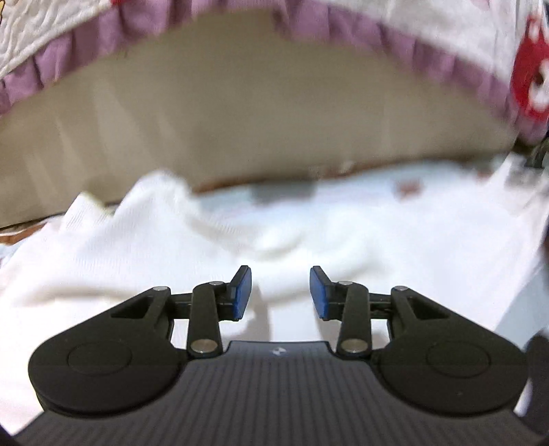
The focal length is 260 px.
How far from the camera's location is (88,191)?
0.852ft

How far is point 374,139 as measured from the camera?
0.267 metres

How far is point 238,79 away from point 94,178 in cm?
20.6

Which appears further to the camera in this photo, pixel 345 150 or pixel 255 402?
pixel 345 150

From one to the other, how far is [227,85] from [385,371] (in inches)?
9.36

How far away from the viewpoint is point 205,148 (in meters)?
0.254

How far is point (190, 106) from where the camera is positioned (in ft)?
0.721

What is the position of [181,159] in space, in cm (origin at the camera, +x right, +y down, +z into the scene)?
(-10.3, -6.5, 25.8)

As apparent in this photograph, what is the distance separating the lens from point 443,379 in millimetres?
42

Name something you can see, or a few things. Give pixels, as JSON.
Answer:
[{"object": "white ribbed garment", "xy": [137, 246]}, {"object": "purple frill", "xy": [85, 48]}]

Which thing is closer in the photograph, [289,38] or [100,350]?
[100,350]

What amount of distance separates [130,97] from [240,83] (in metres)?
0.109

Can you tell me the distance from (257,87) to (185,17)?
0.097 meters

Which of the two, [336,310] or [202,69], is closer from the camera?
[336,310]

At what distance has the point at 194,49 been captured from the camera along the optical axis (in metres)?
0.179

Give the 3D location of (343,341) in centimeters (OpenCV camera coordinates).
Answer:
(1.8, 3.4, 6.3)

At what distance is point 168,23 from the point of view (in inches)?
6.14

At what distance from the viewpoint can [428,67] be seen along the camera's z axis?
209 millimetres
